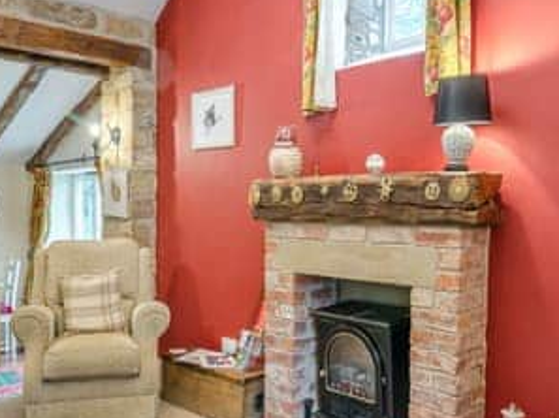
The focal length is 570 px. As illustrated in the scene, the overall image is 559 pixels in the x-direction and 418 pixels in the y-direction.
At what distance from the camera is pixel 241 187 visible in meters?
3.68

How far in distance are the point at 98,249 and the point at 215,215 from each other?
81 centimetres

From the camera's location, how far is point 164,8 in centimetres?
426

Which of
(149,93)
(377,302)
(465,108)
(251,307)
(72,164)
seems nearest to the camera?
(465,108)

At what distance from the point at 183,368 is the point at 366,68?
6.84ft

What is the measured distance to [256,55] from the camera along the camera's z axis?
3563mm

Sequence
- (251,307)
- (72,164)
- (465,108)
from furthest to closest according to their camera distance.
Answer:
(72,164) > (251,307) > (465,108)

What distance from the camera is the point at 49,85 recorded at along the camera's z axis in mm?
5525

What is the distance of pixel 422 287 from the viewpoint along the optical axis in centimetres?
249

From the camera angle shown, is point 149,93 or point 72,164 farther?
point 72,164

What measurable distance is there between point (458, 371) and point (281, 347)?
1.00m

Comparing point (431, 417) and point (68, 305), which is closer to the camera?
point (431, 417)

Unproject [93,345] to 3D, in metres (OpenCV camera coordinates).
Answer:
(-1.04, 0.76, 3.13)

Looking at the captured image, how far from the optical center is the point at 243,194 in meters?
3.68

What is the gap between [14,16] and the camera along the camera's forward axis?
3.63 m

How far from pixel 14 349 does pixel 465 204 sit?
4.97 m

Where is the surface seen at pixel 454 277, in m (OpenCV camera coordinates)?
(0.72, 0.29, 2.39)

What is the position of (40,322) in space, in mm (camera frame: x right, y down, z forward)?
(-1354, 645, 3166)

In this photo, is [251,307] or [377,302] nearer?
[377,302]

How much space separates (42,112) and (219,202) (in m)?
3.02

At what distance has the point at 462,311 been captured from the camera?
2.40 metres

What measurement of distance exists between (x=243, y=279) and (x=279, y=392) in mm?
853

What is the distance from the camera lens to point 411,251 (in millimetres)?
2540
